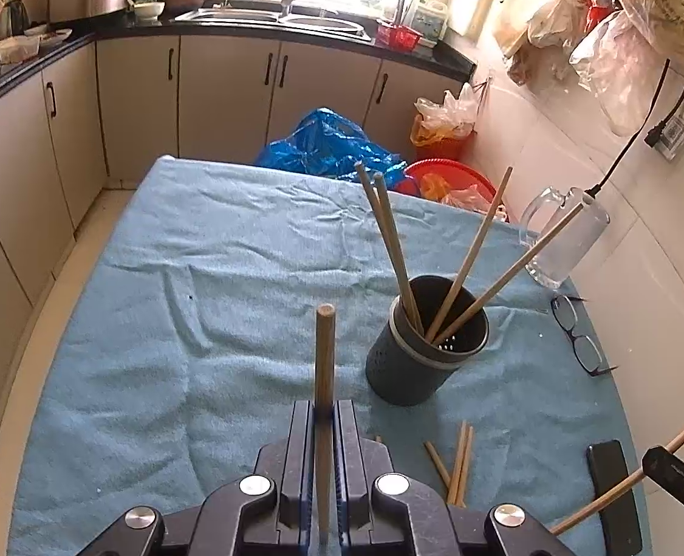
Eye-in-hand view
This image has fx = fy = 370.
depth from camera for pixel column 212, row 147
I'd say 55.4 in.
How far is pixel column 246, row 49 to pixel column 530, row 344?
It's about 50.0 in.
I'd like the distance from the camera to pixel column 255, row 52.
44.8 in.
